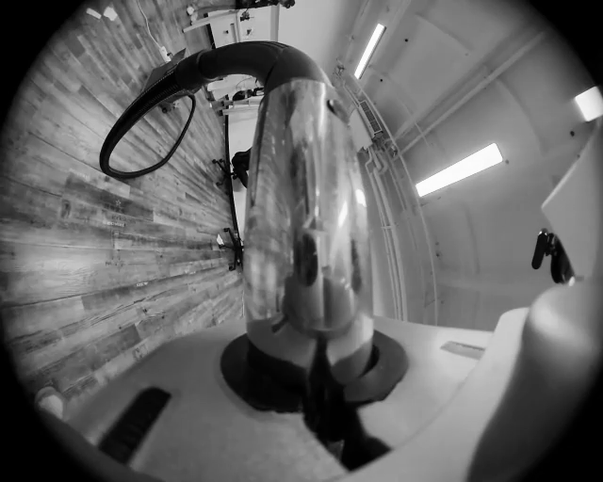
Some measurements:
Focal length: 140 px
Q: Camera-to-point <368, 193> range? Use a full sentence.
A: As far as I can tell, point <368, 193> is 9.2ft from the camera.
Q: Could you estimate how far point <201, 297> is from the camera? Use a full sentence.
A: From where the picture was taken, point <201, 297> is about 3.8ft away.
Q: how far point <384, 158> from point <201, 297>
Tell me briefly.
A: Measured in 3D, the distance from point <384, 158> to point <201, 297> is 11.7ft.
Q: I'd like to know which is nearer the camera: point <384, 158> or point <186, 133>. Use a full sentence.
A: In the comparison between point <384, 158> and point <186, 133>, the closer to the camera is point <186, 133>.
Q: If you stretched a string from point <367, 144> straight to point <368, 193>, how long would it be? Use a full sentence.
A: In the real scene, point <367, 144> and point <368, 193> are separated by 3.4ft, point to point.
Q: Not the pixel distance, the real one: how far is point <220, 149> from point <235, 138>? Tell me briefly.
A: The estimated distance from point <235, 138> to point <220, 149> is 2.4ft.
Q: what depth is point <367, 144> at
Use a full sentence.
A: Relative to the camera, point <367, 144> sits at a depth of 8.1ft.
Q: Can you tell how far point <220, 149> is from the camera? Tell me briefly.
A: From the viewpoint of this photo, point <220, 149> is 7.2ft away.
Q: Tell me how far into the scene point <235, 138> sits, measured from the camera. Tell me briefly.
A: The distance between the lens and point <235, 138> is 8.7ft.
